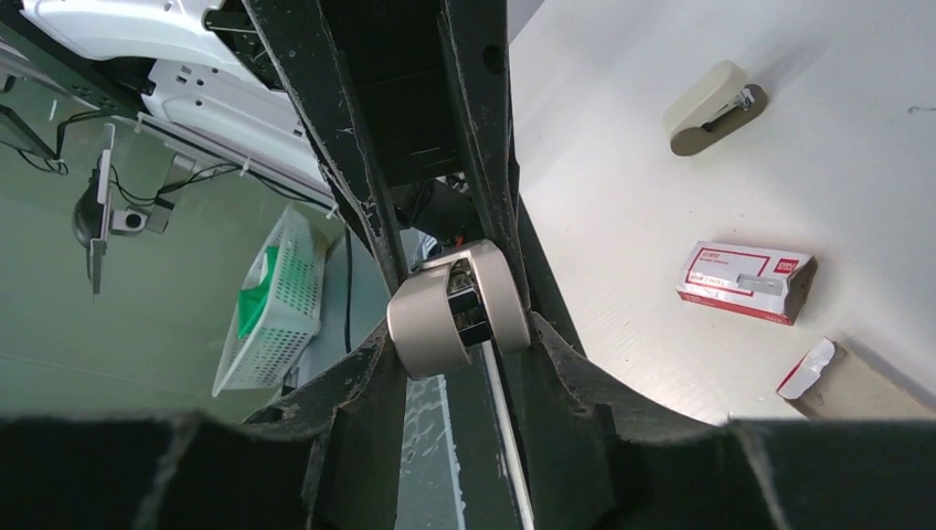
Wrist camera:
Set the gripper width for the small white stapler: how wide is it? Roughly is fine. Say it as you would aloud.

four centimetres

From this vantage point, how far off is the small white stapler? Roughly is fine. Say it as you would aloud.

thirty-two centimetres

